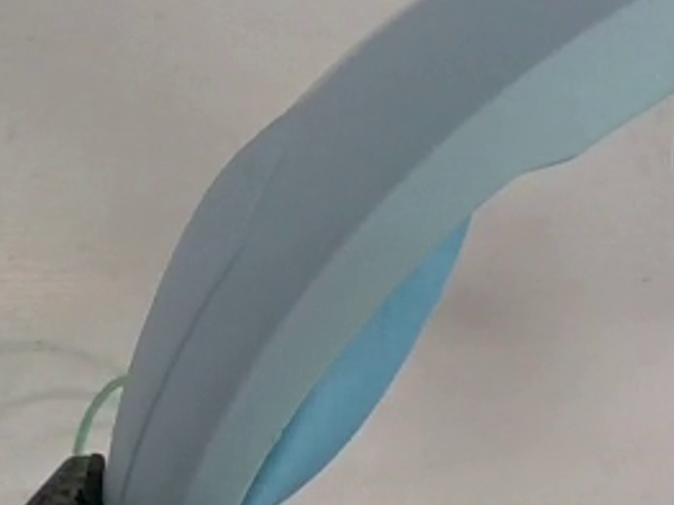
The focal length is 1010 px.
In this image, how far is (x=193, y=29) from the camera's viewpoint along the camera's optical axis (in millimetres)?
452

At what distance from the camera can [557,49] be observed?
0.093 metres

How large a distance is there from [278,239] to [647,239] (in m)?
0.578

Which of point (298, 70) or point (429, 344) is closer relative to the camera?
point (298, 70)

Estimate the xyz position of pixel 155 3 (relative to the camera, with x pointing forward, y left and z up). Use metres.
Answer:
(0.440, 0.079, 0.106)

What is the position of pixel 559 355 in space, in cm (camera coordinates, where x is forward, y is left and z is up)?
(58.3, -12.4, -5.9)

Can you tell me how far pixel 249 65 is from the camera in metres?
0.468

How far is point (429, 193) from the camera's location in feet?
0.307

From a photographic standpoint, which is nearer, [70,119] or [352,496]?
[70,119]

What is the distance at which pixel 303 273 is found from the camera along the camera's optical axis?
9.5cm

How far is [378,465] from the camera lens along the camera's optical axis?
49.1 cm

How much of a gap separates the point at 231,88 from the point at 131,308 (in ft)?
0.370

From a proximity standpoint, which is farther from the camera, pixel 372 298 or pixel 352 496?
pixel 352 496

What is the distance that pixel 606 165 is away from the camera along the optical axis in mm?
627

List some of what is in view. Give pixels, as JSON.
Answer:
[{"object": "band", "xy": [421, 183]}]

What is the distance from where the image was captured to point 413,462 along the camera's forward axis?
19.88 inches

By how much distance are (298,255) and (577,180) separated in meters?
0.532

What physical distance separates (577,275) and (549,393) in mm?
72
